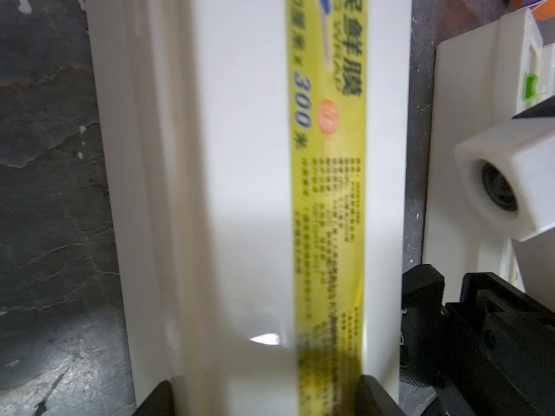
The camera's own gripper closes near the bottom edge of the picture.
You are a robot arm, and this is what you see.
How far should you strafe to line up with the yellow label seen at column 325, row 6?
0.5 inches right
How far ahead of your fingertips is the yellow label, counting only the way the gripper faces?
0.7 inches
